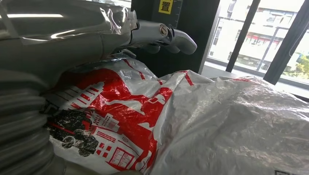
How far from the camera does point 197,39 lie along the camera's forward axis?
9.56 inches

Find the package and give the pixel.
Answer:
(204, 121)
